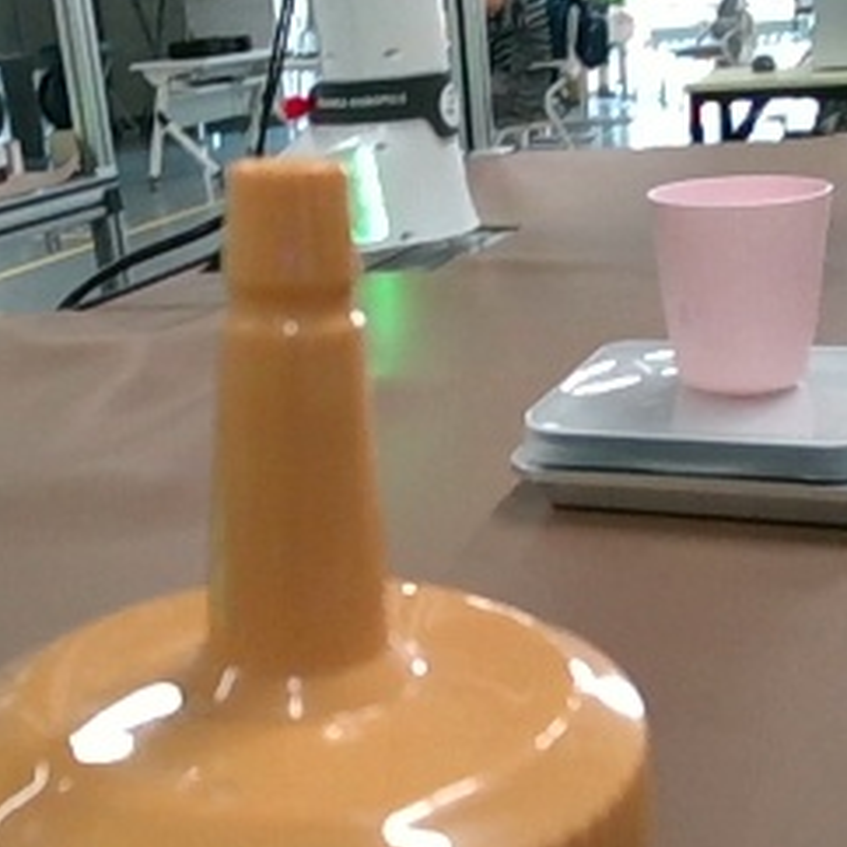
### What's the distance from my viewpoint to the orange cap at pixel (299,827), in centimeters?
8.2cm

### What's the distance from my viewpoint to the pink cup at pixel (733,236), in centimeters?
54.2cm

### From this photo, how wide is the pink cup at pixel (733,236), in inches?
2.5in

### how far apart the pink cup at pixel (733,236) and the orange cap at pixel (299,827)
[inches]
19.0in

